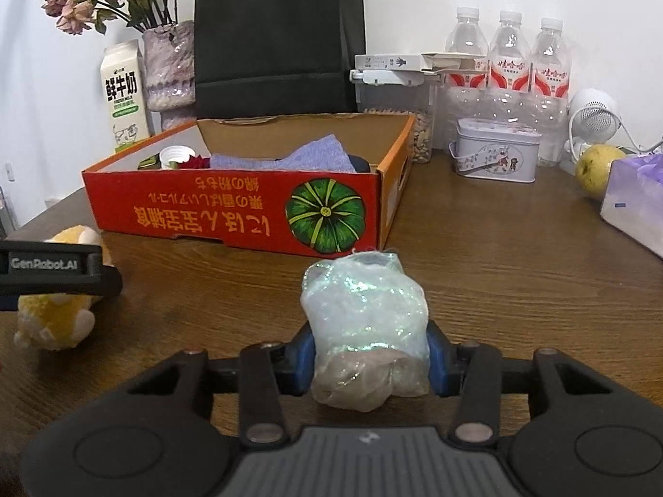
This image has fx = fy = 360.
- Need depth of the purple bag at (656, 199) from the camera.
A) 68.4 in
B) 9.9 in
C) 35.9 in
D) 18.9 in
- B)
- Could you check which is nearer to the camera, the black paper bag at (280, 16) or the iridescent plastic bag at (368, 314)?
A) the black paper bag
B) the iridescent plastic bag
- B)
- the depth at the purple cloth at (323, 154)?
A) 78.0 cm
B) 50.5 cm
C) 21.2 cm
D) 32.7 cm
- D)
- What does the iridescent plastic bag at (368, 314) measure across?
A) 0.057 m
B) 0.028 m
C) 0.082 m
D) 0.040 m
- D)
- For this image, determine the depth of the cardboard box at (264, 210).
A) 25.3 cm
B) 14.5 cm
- A)
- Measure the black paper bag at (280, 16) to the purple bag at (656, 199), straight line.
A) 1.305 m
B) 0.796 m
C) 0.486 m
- C)
